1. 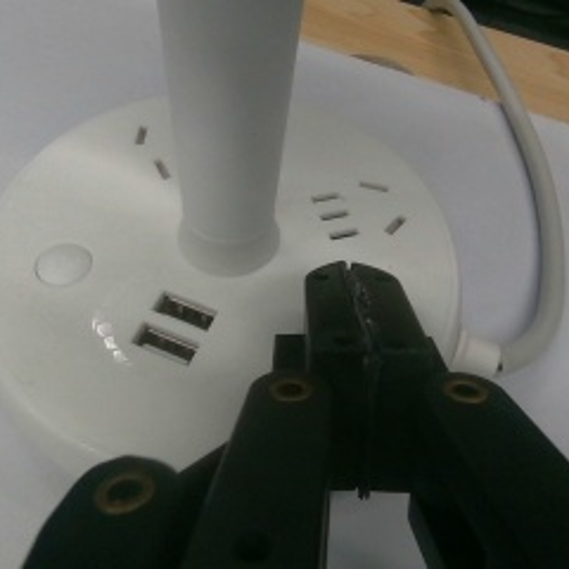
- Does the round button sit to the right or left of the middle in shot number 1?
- left
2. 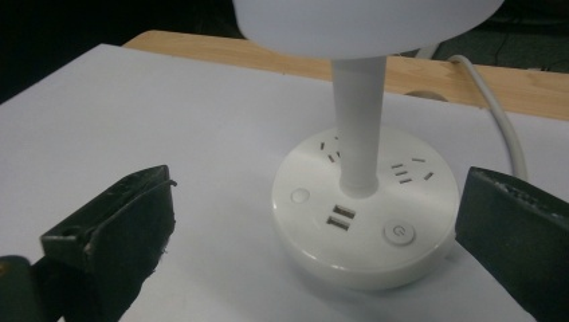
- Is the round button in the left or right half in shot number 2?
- right
